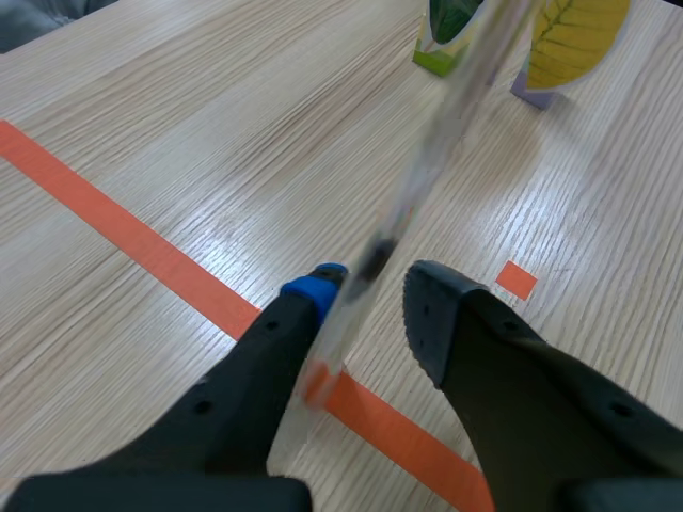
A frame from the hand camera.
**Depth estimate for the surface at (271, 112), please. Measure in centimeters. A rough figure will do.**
30

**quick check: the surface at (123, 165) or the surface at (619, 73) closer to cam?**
surface at (123, 165)

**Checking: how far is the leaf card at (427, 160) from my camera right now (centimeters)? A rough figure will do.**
29

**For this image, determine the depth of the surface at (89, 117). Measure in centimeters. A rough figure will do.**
28

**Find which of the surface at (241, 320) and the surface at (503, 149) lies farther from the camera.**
surface at (503, 149)

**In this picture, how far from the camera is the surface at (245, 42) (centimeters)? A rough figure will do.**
34

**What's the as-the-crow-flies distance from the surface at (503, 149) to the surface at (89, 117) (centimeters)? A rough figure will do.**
29

